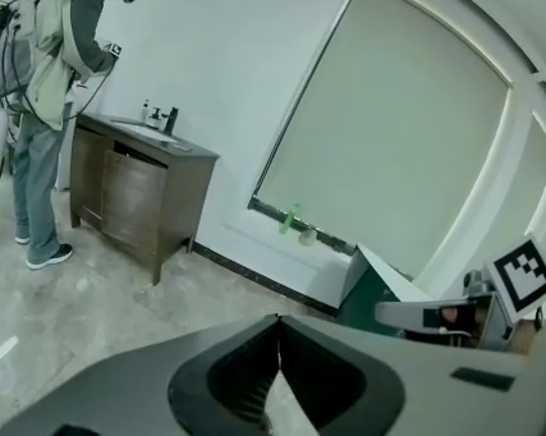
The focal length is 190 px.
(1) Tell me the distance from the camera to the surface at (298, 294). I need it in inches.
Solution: roughly 56.6 inches
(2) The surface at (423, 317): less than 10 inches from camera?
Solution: yes
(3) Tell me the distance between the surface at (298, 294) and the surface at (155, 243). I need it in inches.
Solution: roughly 42.2 inches
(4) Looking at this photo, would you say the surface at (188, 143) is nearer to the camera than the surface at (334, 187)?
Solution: yes
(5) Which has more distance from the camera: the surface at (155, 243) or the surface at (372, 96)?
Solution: the surface at (372, 96)
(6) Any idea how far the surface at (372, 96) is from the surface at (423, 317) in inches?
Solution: roughly 58.2 inches
